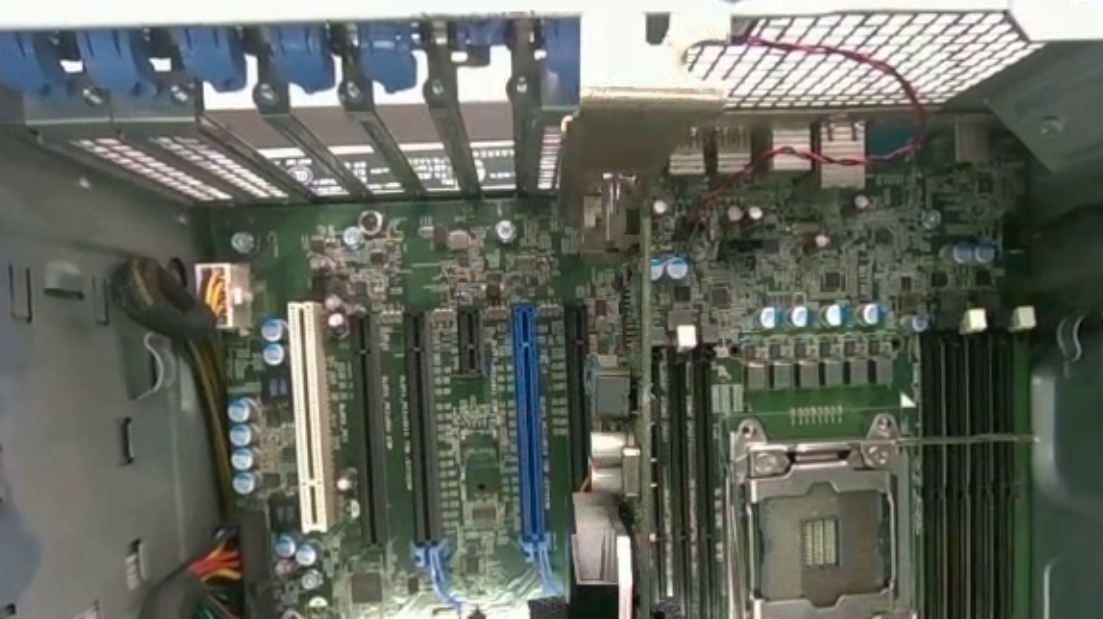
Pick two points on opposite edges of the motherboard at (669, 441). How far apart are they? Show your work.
Actual span ≈ 30.7 cm
Edges: (234, 445), (1020, 439)
Apparent span = √((1020 - 234)² + (445 - 439)²) = 786 px
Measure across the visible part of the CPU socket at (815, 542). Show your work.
Actual span ≈ 7.7 cm
Edges: (724, 545), (909, 540)
Apparent span = √((909 - 724)² + (545 - 540)²) = 185 px
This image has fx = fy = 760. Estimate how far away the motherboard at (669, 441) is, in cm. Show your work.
Depth = focal length · actual span / apparent span = 760 · 30.7 / 786 = 29.7 cm
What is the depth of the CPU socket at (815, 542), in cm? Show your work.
Depth = focal length · actual span / apparent span = 760 · 7.7 / 185 = 31.6 cm
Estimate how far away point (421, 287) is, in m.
0.292
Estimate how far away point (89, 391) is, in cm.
21.4
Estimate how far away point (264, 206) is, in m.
0.287
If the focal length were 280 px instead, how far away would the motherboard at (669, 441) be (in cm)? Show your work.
Depth = focal length · actual span / apparent span = 280 · 30.7 / 786 = 10.9 cm
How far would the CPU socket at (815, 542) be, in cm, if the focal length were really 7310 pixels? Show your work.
Depth = focal length · actual span / apparent span = 7310 · 7.7 / 185 = 304.3 cm
